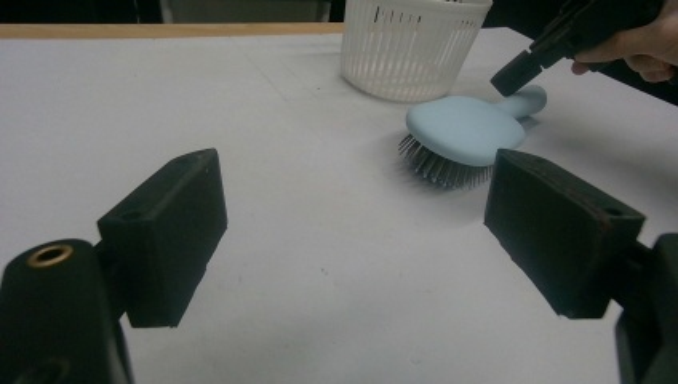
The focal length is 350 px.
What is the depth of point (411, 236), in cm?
21.2
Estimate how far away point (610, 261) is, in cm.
6.8
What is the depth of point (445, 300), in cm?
18.1
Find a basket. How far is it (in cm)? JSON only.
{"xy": [408, 39], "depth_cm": 29.5}
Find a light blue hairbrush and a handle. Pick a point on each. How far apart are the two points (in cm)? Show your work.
Light blue hairbrush: pixel (459, 125), depth ≈ 24.0 cm
Handle: pixel (526, 101), depth ≈ 34.2 cm
Offset across the image ≈ 11.1 cm
Depth offset = 34.2 - 24.0 = 10.2 cm
Distance = sqrt(offset across the image^2 + depth offset^2) = sqrt(11.1^2 + 10.2^2) = 15.1 cm
